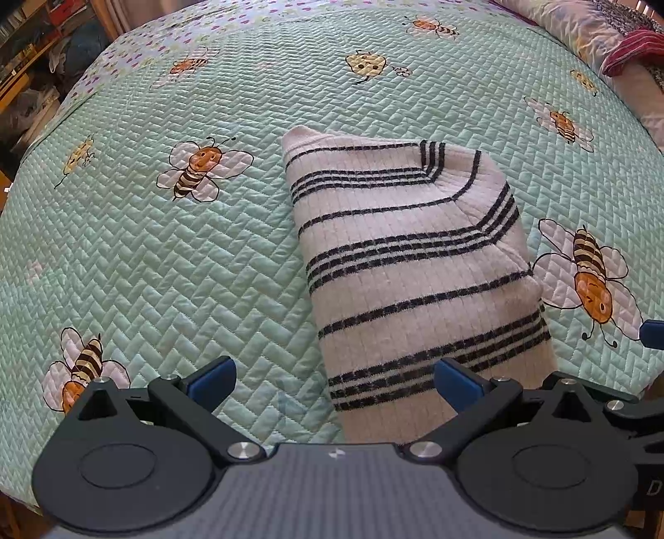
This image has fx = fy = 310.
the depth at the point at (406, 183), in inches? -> 10.7
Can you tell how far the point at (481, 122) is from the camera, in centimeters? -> 36.3
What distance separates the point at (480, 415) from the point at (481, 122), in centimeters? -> 43.0
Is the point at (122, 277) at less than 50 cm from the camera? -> yes
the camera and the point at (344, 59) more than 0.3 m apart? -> yes
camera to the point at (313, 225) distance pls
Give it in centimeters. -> 24.5
